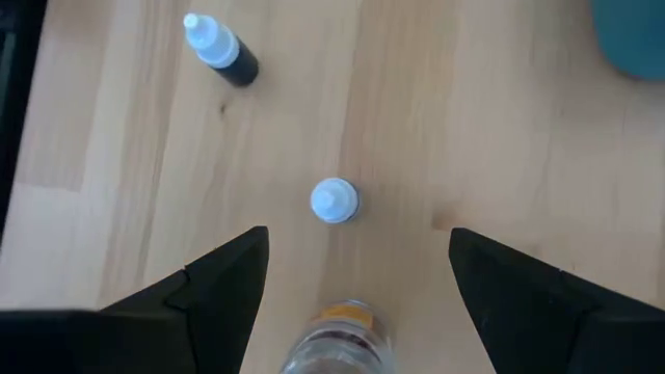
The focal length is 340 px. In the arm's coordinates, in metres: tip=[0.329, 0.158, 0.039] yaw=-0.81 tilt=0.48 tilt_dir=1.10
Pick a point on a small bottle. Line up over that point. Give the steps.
Small bottle: at (333, 201)
Spot straight below the gripper: (372, 234)
Gap right in the image: about -0.012 m
Gap up in the image: about 0.014 m
Image right, in the arm's axes = (cos(yaw), sin(yaw)) = (cos(-0.81), sin(-0.81)) = (0.689, -0.724)
Image up, in the arm's axes = (-sin(yaw), cos(yaw)) = (0.724, 0.689)
Move = gap right * image right + gap up * image up = -0.012 * (0.689, -0.724) + 0.014 * (0.724, 0.689) = (0.002, 0.018) m
Goal = tip + move = (0.329, 0.158) + (0.002, 0.018) = (0.331, 0.176) m
Length of the move = sqrt(0.002^2 + 0.018^2) = 0.018 m
Lined up before moving (within 0.02 m)? 0.018 < 0.02, so yes
